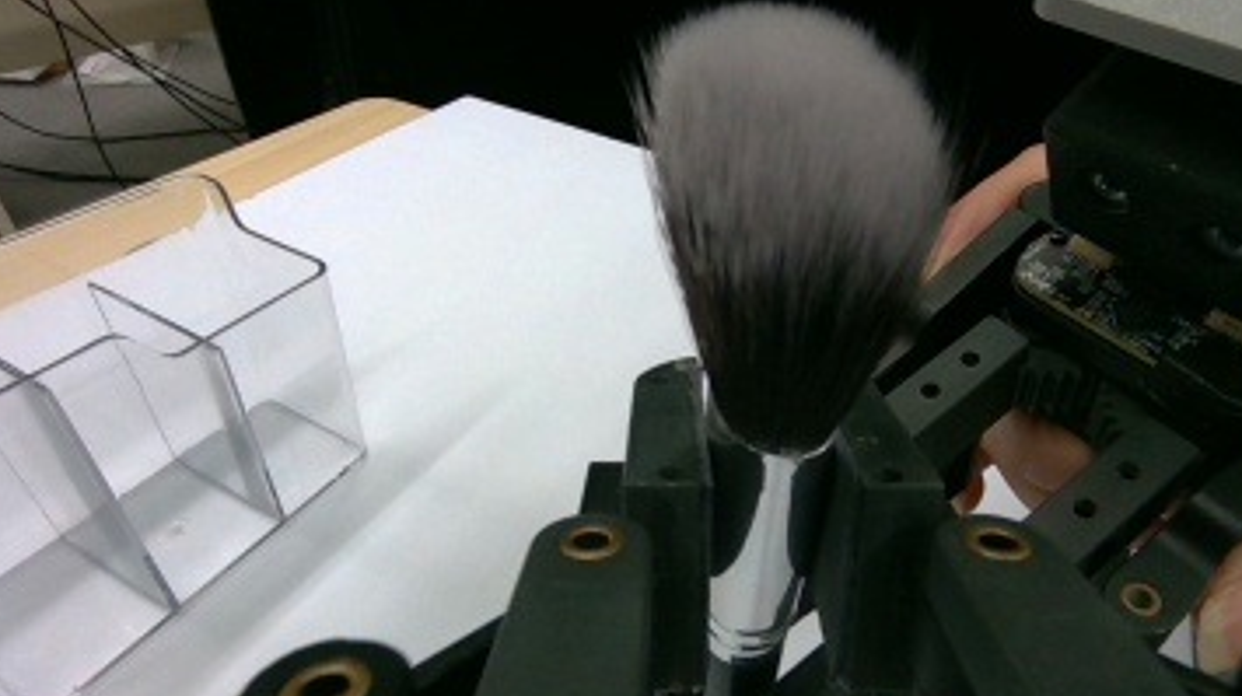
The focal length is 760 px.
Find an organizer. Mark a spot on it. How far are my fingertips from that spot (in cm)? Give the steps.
Where the fingertips would meet: at (750, 421), depth ~ 11.4 cm
Organizer: at (152, 421), depth ~ 20.4 cm
Forward = object depth - fingertip depth = 20.4 - 11.4 = 9.0 cm
Right of the fingertips ~ -15.4 cm
Down from the fingertips ~ 0.6 cm
Distance = sqrt(forward**2 + right**2 + down**2) = sqrt(9.0**2 + (-15.4)**2 + 0.6**2) = 17.8 cm
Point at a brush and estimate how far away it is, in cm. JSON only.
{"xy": [830, 250], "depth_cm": 6.2}
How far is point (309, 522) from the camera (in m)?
0.27
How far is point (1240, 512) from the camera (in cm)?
10.9
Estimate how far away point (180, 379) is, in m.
0.21
